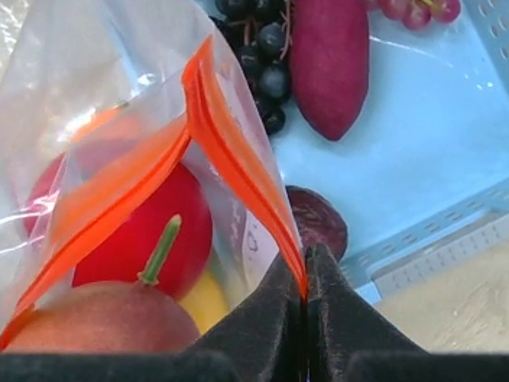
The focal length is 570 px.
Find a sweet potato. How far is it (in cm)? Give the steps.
Position in the image: (330, 49)
Edges: (292, 37), (367, 40)
Size in the image = sqrt((367 - 292)**2 + (40 - 37)**2) = 75 px
Real size ~ 4.3 cm
Depth = focal length * real size / size in the image = 570 * 4.3 / 75 = 32.7 cm
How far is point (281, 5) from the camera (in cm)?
33.7
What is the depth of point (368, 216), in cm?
37.0
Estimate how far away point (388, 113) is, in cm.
36.9
